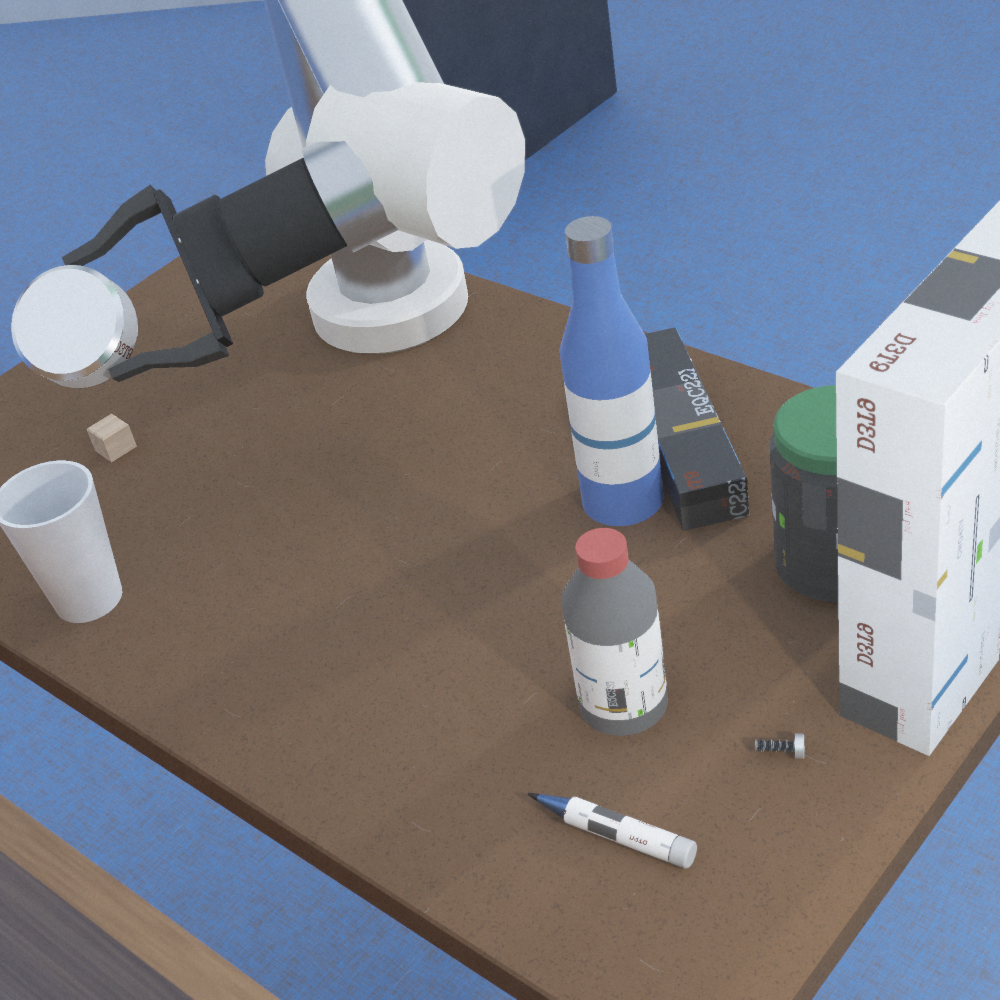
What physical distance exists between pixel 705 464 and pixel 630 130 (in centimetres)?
207.1

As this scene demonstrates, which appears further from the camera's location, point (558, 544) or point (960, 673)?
point (558, 544)

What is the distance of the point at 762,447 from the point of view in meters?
1.18

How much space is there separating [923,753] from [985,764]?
0.93 metres

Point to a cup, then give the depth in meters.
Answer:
(63,541), 1.085 meters

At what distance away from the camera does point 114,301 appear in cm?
112.1

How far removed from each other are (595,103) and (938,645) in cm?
242.3

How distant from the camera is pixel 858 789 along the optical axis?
3.056 feet

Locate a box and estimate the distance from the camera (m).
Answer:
[692, 440], 1.140 m

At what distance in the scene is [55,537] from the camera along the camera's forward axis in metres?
1.08

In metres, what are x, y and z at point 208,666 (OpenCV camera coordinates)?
(-0.202, 0.115, 1.091)

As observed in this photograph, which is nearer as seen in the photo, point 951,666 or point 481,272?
point 951,666

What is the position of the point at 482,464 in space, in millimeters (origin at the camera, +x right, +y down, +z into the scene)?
(-13, -27, 1214)

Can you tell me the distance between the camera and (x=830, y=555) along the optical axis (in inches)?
39.92

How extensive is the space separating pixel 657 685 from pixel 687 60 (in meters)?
2.52

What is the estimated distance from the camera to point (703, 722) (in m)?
0.99

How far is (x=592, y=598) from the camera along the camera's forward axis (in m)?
0.93

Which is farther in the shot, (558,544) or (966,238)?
(558,544)

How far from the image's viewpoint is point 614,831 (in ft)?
3.01
